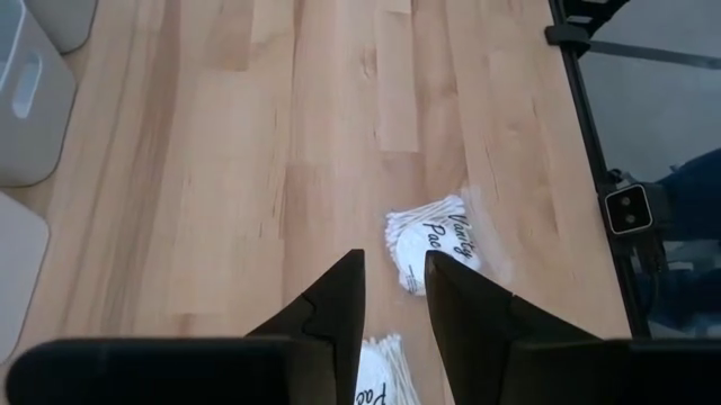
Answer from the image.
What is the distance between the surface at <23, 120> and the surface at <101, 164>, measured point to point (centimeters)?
6.2 cm

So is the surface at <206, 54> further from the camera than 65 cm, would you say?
no

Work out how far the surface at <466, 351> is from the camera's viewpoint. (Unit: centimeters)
7.4 cm

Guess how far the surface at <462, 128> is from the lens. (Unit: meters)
0.398 m

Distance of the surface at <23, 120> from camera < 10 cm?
no

